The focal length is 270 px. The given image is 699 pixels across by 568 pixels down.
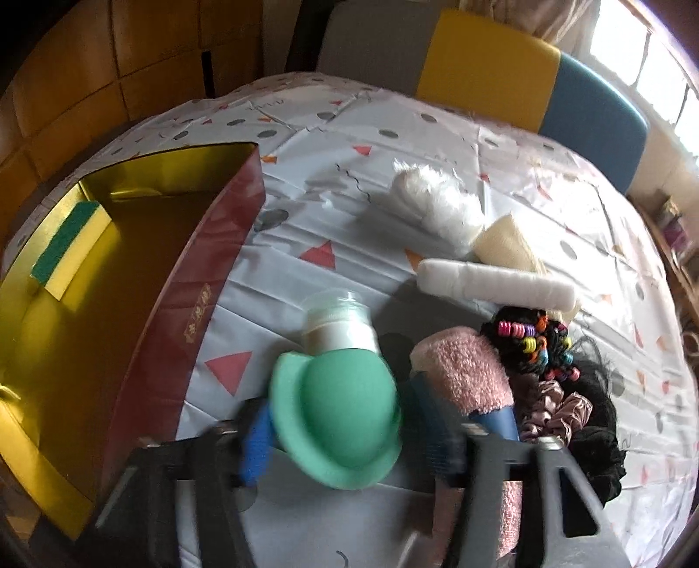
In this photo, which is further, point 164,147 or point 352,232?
point 164,147

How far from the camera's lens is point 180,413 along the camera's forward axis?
0.115 m

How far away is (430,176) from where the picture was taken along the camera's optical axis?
180 mm

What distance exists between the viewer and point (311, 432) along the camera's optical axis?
0.314ft

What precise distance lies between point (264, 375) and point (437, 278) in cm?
10.2

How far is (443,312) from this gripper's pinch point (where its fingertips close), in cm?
8.1

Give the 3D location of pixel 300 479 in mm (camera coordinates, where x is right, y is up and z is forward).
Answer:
(-23, -84, 109)

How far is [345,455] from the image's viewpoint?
9.3 cm

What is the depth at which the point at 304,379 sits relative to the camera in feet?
0.346

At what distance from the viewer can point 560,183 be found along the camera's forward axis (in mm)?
317

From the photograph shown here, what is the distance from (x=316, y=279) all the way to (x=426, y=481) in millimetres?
137

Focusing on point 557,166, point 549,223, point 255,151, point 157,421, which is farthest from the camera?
point 557,166

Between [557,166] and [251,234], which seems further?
[557,166]

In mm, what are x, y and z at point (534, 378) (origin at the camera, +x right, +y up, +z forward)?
(111, -43, 127)

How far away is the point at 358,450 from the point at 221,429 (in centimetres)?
5.2

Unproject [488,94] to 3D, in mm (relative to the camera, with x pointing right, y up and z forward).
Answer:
(394, 592, 499)

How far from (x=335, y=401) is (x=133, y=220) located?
26.0 cm

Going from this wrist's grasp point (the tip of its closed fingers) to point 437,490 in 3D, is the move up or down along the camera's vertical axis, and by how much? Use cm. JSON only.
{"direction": "down", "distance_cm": 5.3}

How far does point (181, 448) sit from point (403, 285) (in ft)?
0.513

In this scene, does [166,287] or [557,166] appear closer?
[166,287]

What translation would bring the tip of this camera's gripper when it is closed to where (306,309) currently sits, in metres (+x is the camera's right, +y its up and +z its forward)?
(-0.026, 0.034, 0.029)

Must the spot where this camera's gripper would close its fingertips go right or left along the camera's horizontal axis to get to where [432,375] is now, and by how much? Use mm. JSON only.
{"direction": "right", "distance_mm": 39}

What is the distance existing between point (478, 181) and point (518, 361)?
0.852 ft

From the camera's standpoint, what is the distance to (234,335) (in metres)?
0.144

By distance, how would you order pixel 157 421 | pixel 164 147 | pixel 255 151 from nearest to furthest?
pixel 157 421 → pixel 255 151 → pixel 164 147

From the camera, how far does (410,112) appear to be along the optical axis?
0.372m

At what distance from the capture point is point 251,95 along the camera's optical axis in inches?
16.60
